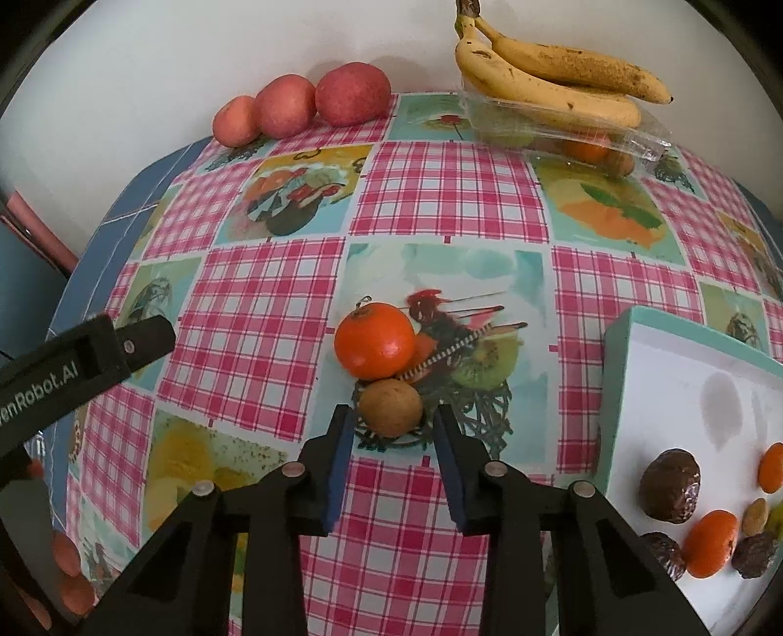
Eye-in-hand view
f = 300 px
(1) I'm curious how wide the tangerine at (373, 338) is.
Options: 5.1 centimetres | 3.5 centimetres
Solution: 3.5 centimetres
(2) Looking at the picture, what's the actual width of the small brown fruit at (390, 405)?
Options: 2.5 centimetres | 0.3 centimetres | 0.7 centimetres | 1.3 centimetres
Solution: 2.5 centimetres
